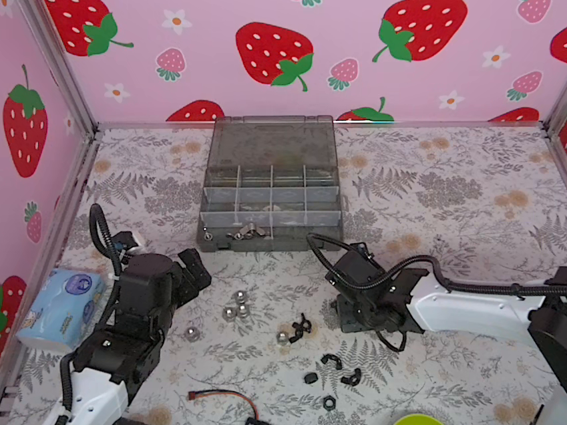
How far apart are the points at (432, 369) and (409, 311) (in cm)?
29.2
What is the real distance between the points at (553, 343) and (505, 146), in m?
0.820
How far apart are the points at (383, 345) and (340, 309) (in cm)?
9.6
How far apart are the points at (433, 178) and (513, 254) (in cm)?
24.1
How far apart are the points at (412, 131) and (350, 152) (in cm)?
17.4
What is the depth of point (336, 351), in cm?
87.5
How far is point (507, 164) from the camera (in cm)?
115.7
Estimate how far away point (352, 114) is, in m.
1.252
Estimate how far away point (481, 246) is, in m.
1.020
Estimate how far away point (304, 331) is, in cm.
89.5
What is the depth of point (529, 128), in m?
1.235
